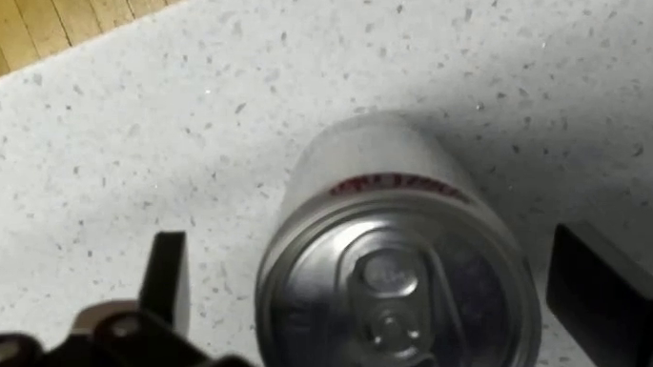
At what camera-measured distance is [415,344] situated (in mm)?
139

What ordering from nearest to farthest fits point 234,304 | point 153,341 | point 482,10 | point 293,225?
point 153,341 → point 293,225 → point 482,10 → point 234,304

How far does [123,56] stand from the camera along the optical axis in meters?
0.23

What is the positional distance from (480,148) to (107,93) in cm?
12.5

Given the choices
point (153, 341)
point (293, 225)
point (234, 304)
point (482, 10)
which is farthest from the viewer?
point (234, 304)

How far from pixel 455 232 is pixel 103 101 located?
0.14 metres

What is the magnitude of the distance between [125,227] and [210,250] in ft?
0.10

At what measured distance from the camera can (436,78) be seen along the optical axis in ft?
0.75

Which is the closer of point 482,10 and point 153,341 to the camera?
point 153,341

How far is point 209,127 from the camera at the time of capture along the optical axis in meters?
0.23

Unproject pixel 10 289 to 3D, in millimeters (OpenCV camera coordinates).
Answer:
(-116, 39, 246)

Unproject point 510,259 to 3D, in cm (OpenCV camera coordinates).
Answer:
(3.5, 1.5, 13.9)

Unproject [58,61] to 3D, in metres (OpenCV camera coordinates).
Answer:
(-0.091, -0.041, 0.228)

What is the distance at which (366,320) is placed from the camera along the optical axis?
5.44 inches

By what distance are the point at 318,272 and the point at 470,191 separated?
0.04 m

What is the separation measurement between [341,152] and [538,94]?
0.284 ft

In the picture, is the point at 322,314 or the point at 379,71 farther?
the point at 379,71

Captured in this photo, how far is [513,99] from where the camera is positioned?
23.1cm

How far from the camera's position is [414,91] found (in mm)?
230

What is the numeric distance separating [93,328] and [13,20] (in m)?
1.11

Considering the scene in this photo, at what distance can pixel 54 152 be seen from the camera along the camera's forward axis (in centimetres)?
23.4

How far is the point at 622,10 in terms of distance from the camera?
225 mm

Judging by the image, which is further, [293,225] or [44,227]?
[44,227]
